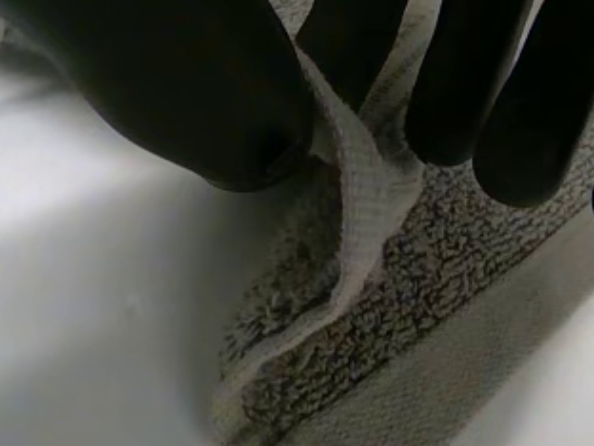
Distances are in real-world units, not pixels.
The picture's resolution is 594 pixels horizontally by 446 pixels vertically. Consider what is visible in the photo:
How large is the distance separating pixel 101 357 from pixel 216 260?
29 mm

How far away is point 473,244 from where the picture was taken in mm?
174

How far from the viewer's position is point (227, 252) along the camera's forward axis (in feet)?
0.508

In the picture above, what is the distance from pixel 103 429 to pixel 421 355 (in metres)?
0.063

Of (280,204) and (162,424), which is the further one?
(280,204)

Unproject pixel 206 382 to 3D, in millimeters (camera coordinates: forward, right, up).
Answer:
(139, -16, -29)

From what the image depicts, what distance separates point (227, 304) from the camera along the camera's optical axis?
0.487 ft

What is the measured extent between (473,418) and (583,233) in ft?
0.238

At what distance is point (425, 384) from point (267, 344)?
34 millimetres

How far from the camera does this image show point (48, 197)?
0.152 meters

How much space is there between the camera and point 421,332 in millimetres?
158

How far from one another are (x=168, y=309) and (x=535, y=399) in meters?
0.079

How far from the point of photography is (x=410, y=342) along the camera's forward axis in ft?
0.512

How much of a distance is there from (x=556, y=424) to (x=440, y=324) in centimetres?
3.3

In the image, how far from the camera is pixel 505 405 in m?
0.152

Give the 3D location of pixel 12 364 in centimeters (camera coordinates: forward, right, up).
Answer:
(13.3, -4.7, -2.4)

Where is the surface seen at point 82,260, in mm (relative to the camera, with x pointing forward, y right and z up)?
(146, -39, -7)

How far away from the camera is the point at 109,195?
155 millimetres

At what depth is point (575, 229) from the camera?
0.194m
